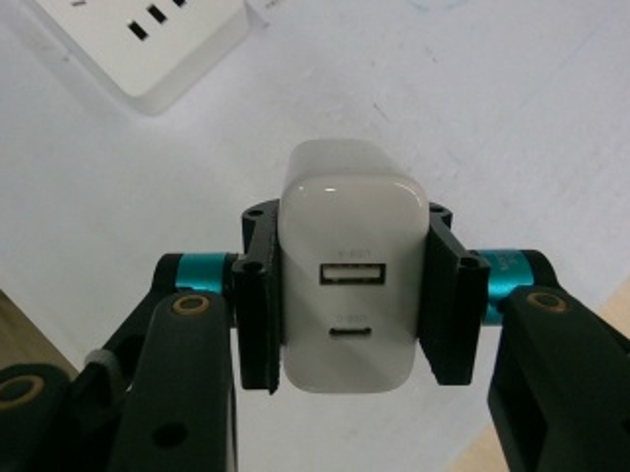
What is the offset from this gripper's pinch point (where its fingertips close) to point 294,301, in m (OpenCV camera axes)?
(-0.010, 0.008, -0.016)

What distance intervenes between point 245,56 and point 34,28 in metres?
0.129

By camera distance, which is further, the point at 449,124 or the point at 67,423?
the point at 449,124

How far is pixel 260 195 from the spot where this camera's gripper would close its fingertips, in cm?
14.9

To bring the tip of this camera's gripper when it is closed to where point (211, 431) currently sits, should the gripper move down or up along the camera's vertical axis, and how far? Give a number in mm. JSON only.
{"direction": "down", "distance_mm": 16}

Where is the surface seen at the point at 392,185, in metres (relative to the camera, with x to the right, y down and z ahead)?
(0.016, -0.010, 0.090)

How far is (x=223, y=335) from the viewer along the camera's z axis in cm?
6.5

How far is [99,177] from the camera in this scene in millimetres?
249

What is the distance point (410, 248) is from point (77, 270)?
0.220 metres

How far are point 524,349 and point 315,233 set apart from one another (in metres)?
0.045

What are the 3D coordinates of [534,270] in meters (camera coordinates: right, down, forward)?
(0.045, 0.007, 0.089)

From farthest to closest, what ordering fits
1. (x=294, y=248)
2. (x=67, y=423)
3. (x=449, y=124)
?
(x=449, y=124) > (x=294, y=248) > (x=67, y=423)

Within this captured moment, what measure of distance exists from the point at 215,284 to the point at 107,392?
29 millimetres

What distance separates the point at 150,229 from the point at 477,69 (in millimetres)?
222

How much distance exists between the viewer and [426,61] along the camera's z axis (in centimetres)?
26.7

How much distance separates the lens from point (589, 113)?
270 mm

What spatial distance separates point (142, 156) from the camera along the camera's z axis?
25.1 centimetres

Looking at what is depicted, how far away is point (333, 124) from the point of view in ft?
0.854

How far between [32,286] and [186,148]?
120 millimetres

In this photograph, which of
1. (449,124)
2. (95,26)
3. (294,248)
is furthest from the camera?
(449,124)

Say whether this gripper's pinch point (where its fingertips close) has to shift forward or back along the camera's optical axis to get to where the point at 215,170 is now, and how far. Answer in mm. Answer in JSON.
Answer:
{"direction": "forward", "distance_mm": 141}

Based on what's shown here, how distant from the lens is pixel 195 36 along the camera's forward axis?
231 mm

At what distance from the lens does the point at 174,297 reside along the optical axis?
7.5 cm

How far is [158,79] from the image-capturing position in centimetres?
22.8

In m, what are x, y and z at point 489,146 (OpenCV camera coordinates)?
(0.106, -0.055, 0.265)

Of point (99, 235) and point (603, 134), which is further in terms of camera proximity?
point (603, 134)

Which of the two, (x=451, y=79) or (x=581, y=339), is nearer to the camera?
(x=581, y=339)
